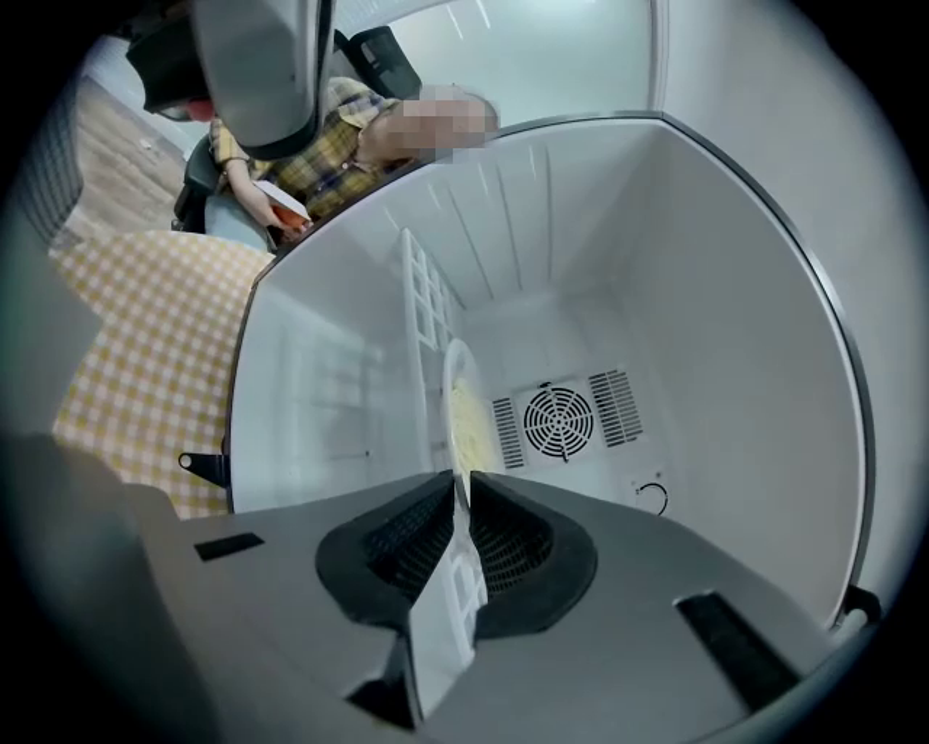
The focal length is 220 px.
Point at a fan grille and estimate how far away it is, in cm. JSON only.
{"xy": [559, 422], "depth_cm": 24.3}
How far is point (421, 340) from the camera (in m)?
0.140
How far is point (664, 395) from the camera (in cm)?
20.4
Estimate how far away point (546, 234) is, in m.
0.194
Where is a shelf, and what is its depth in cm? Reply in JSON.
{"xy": [421, 314], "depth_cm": 15.1}
